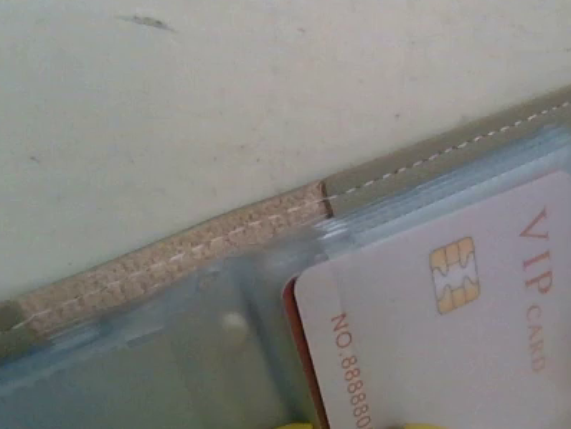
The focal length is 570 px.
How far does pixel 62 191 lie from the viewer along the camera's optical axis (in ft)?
0.246

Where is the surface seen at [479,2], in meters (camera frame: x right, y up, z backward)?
(0.032, 0.035, -0.092)

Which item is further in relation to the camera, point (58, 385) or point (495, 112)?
point (495, 112)

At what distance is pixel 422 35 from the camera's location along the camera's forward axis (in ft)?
0.293

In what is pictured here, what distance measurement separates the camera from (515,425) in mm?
102

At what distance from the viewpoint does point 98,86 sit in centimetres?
7.4

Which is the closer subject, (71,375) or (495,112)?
(71,375)

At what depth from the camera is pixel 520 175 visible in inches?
3.63

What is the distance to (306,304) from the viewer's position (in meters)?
0.081

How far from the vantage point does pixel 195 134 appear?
3.13 inches

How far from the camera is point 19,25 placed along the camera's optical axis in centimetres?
7.1

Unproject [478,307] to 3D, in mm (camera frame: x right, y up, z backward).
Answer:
(33, -16, -93)

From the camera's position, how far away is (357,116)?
0.088 metres

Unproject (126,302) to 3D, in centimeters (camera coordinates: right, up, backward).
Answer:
(-2.1, -1.2, -7.7)

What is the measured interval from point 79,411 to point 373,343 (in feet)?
0.140

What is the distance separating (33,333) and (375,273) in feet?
0.154

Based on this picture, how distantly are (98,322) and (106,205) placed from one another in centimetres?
1.5

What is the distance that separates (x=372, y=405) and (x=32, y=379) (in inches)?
1.93

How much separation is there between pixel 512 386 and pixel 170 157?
0.073 meters
